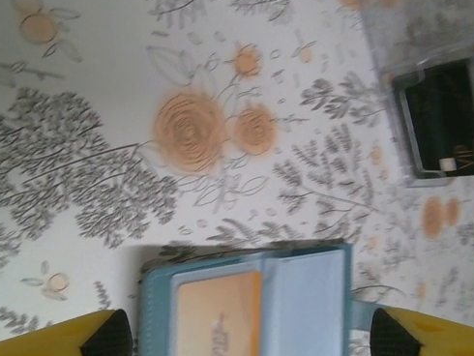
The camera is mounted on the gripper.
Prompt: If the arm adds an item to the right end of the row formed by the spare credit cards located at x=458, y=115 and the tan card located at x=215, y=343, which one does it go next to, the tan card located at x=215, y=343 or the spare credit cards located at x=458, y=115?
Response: The spare credit cards.

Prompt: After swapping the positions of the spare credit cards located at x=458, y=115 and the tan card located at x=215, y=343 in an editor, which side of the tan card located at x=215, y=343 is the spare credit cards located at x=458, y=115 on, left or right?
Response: Left.

